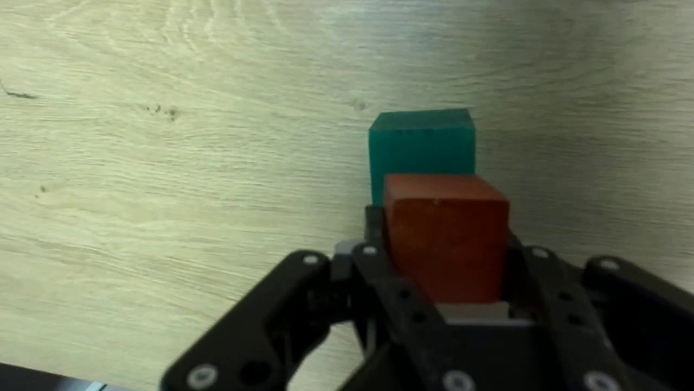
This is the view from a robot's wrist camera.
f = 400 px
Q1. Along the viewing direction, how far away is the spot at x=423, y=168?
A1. 18.9cm.

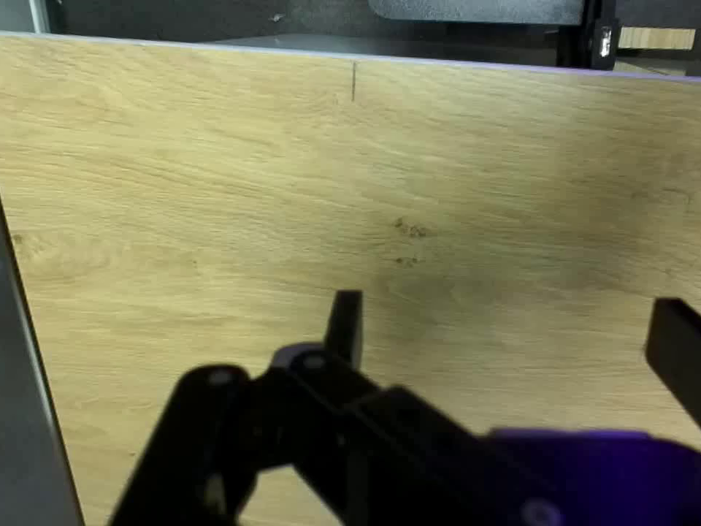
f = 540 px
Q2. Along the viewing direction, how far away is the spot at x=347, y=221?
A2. 40.4cm.

